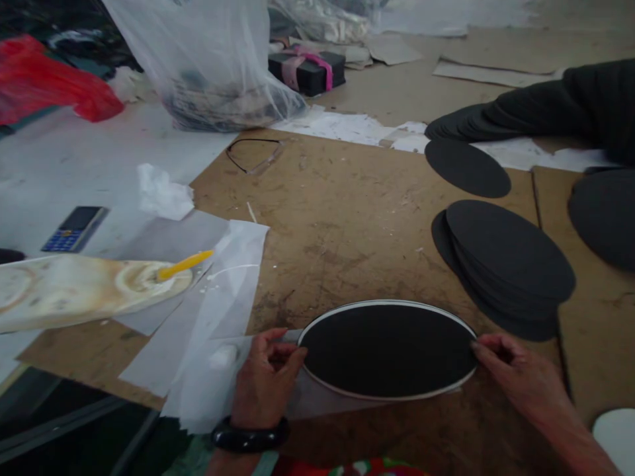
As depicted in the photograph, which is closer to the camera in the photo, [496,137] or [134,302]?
[134,302]

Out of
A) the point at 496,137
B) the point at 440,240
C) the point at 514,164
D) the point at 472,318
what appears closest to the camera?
the point at 472,318

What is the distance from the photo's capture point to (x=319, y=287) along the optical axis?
13.84 inches

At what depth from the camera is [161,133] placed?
610 millimetres

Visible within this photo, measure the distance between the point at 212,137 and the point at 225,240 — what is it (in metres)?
0.424

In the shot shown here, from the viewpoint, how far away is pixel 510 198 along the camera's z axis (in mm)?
367

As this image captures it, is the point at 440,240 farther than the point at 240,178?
No

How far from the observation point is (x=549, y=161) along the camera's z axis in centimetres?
39.2

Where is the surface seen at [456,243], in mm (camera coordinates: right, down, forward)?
(238, 11, 322)

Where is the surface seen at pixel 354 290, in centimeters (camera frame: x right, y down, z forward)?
(6.3, 11.6, 33.9)

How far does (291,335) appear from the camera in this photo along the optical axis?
329 mm

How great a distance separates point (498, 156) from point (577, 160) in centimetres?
17.5

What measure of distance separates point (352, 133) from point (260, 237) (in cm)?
42.1

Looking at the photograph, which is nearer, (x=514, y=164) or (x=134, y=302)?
(x=134, y=302)

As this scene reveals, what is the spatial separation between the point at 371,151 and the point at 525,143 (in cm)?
38.1

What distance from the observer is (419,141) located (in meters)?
0.474

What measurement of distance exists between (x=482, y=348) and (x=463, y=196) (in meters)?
0.352

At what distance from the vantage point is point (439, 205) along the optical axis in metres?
0.388

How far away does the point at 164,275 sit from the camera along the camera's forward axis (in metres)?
0.331

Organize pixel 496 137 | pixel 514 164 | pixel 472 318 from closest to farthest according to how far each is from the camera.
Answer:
pixel 472 318 → pixel 514 164 → pixel 496 137

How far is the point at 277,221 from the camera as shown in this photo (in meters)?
0.422

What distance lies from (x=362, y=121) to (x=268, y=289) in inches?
23.11

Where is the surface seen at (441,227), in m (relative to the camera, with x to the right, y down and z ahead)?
(0.231, -0.025, 0.351)
